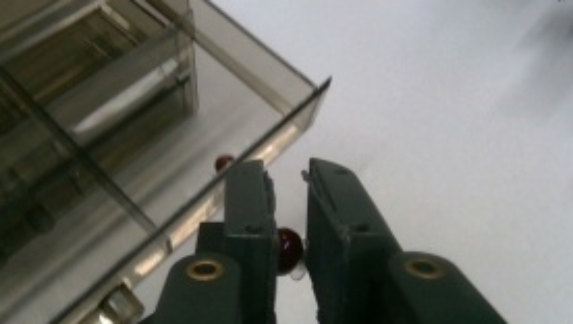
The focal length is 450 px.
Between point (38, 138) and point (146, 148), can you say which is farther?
point (146, 148)

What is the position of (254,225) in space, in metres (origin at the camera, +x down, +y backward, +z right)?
(0.011, -0.080, -0.006)

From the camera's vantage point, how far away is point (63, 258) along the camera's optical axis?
211mm

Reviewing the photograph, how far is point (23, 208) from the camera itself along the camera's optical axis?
190 mm

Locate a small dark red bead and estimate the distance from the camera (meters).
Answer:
(291,246), 0.093 meters

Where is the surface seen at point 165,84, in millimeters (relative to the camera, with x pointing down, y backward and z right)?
(-39, -219, -61)

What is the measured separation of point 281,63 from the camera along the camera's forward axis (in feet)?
0.54

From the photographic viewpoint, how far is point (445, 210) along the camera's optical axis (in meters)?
0.26

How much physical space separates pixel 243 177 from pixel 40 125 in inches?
4.04

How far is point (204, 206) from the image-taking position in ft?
0.44

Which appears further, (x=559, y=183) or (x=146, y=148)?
(x=559, y=183)

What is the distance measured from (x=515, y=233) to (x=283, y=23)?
0.19m

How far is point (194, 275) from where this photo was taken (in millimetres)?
70

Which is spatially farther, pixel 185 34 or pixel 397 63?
pixel 397 63

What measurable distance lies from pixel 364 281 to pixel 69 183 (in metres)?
0.18

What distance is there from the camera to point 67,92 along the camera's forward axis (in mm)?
154

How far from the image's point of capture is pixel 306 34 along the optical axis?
0.31 meters

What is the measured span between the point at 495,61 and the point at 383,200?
14.0 centimetres
